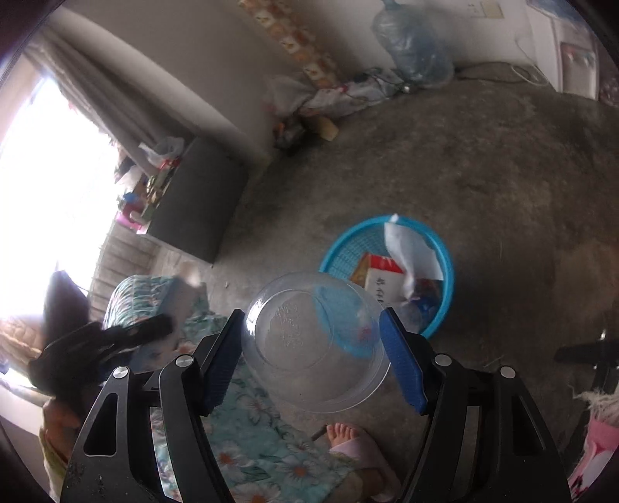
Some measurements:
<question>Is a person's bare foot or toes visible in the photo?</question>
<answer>Yes, a person's toes can be seen near the bottom of the photo.</answer>
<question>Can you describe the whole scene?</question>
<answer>A gripper holds a clear, round plastic item above a bare concrete floor, with a basket of discarded packaging below it. A person in floral clothing is at the lower left, near a bright window and a dark grey cabinet. Along the far wall are some plastic bags, a large water bottle and a white appliance.</answer>
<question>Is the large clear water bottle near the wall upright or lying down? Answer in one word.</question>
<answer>Upright</answer>
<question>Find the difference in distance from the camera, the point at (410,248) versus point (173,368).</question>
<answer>Close to 32.6cm.</answer>
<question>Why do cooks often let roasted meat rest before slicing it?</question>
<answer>Resting helps the meat hold on to its juices when it is cut.</answer>
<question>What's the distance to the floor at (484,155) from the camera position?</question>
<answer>Close to 55.0cm.</answer>
